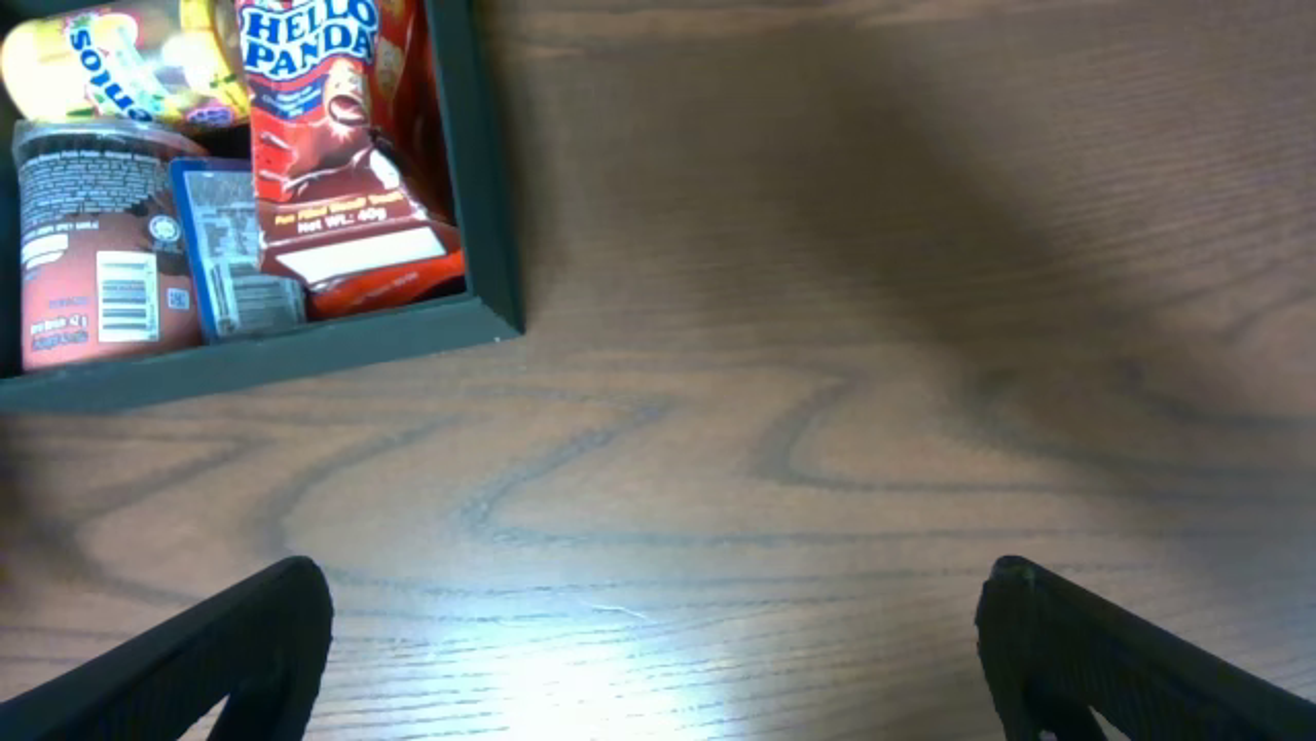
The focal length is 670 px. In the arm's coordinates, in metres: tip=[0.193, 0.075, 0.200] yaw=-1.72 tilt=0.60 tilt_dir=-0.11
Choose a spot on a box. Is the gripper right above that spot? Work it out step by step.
Box: at (463, 320)
Spot straight below the gripper: (663, 524)
Offset right in the picture ≈ -0.080 m
Offset up in the picture ≈ 0.081 m
Picture right, in the arm's axes = (cos(yaw), sin(yaw)) = (cos(-1.72), sin(-1.72)) = (-0.149, -0.989)
Picture up, in the arm's axes = (-sin(yaw), cos(yaw)) = (0.989, -0.149)
Move = offset right × picture right + offset up × picture up = -0.080 × (-0.149, -0.989) + 0.081 × (0.989, -0.149) = (0.092, 0.067) m
Target = tip + move = (0.193, 0.075) + (0.092, 0.067) = (0.285, 0.142) m
Distance to move = √(0.092² + 0.067²) = 0.114 m
Lined up (within 0.02 m)? 0.114 ≥ 0.02, so no
